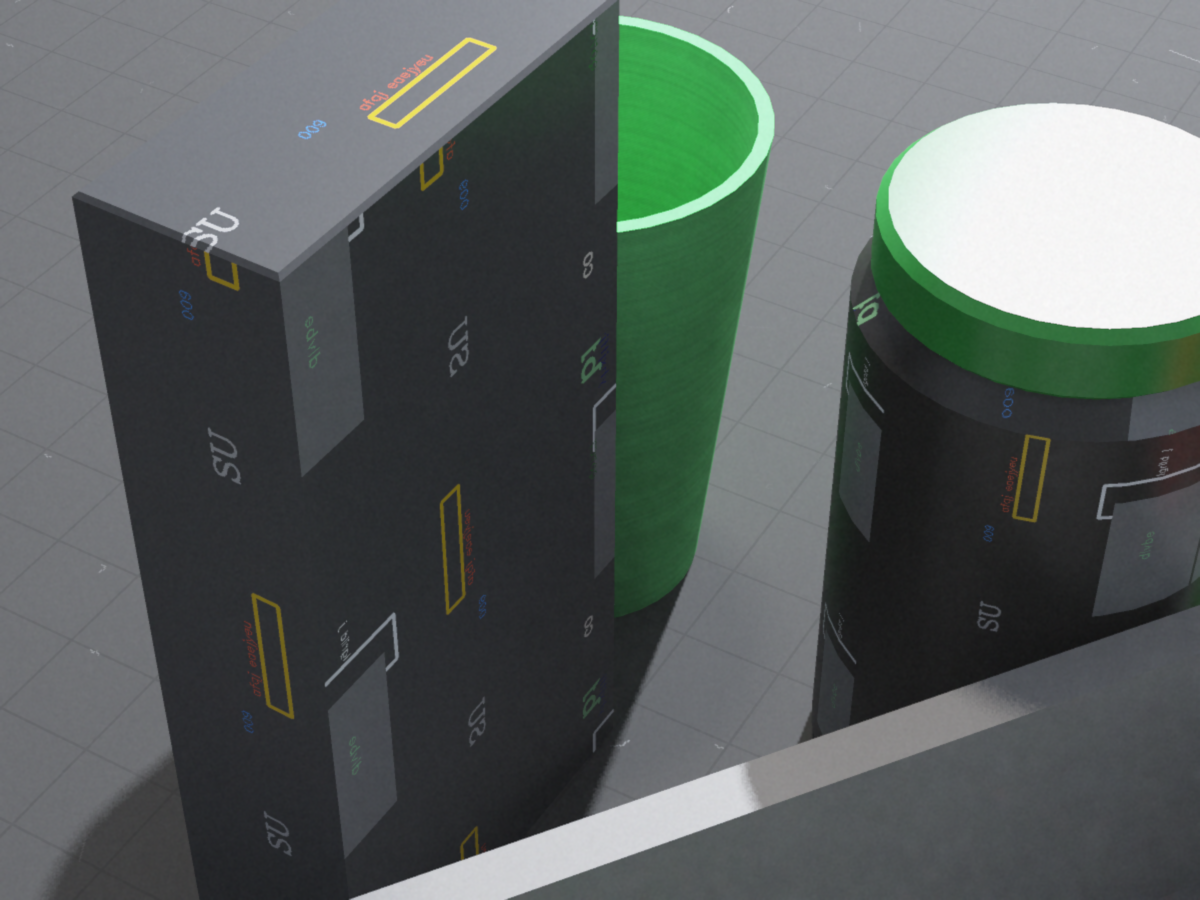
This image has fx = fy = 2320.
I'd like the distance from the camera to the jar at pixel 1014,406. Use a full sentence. Seen from the camera, the jar at pixel 1014,406 lies at a depth of 15.1 inches.
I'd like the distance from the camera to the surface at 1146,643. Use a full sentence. Seen from the camera, the surface at 1146,643 lies at a depth of 16.0 inches.
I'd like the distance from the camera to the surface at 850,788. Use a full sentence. Seen from the camera, the surface at 850,788 lies at a depth of 15.2 inches.
